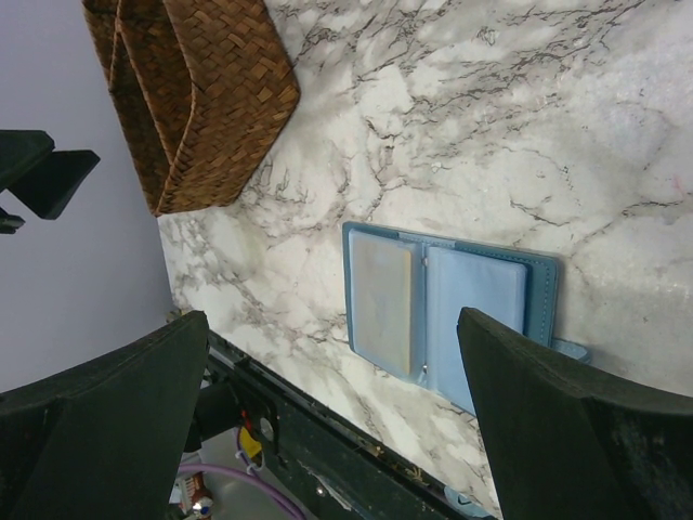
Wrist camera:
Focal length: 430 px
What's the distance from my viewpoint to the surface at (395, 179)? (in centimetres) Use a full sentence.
From the lens, the surface at (395, 179) is about 26.5 cm away.

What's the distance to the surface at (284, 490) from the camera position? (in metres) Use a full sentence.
The surface at (284, 490) has a depth from the camera of 0.521 m.

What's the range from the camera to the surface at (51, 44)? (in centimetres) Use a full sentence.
The surface at (51, 44) is at a depth of 60.8 cm.

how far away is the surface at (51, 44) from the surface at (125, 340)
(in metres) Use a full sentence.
Between the surface at (125, 340) and the surface at (51, 44), the distance is 0.469 m.

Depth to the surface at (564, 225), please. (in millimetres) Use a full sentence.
The surface at (564, 225) appears at a camera distance of 191 mm.

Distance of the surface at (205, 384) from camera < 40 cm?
no

